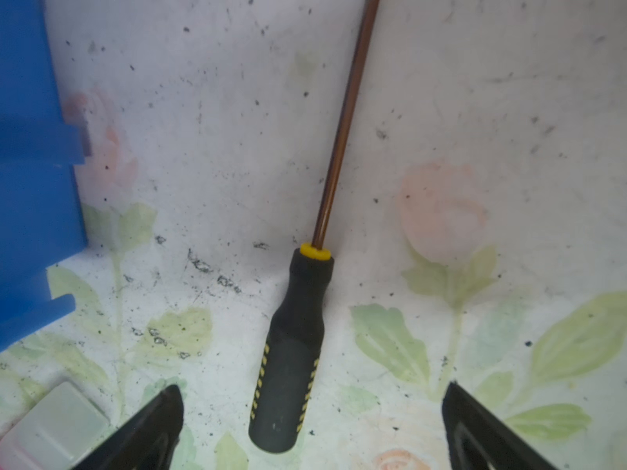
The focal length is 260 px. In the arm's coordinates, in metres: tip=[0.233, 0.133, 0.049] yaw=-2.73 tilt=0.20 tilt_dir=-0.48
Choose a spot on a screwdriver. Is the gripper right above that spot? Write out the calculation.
Screwdriver: pixel (297, 325)
Where the gripper would land: (321, 348)
Offset right in the image: about -0.010 m
Offset up in the image: about 0.011 m
Image right, in the arm's axes = (cos(yaw), sin(yaw)) = (cos(-2.73), sin(-2.73)) = (-0.916, -0.400)
Image up, in the arm's axes = (-sin(yaw), cos(yaw)) = (0.400, -0.916)
Move = offset right * image right + offset up * image up = -0.010 * (-0.916, -0.400) + 0.011 * (0.400, -0.916) = (0.014, -0.006) m
New position = tip + move = (0.233, 0.133) + (0.014, -0.006) = (0.247, 0.127) m
Length of the move = sqrt(0.014^2 + (-0.006)^2) = 0.015 m
Lined up (within 0.02 m)? 0.015 < 0.02, so yes
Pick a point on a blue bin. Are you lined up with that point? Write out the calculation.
Blue bin: pixel (12, 211)
Where the gripper would land: (321, 348)
Offset right in the image: about -0.119 m
Offset up in the image: about 0.056 m
Image right, in the arm's axes = (cos(yaw), sin(yaw)) = (cos(-2.73), sin(-2.73)) = (-0.916, -0.400)
Image up, in the arm's axes = (-sin(yaw), cos(yaw)) = (0.400, -0.916)
Move = offset right * image right + offset up * image up = -0.119 * (-0.916, -0.400) + 0.056 * (0.400, -0.916) = (0.131, -0.004) m
New position = tip + move = (0.233, 0.133) + (0.131, -0.004) = (0.364, 0.129) m
Length of the move = sqrt(0.131^2 + (-0.004)^2) = 0.131 m
Lined up (within 0.02 m)? 0.131 >= 0.02, so no
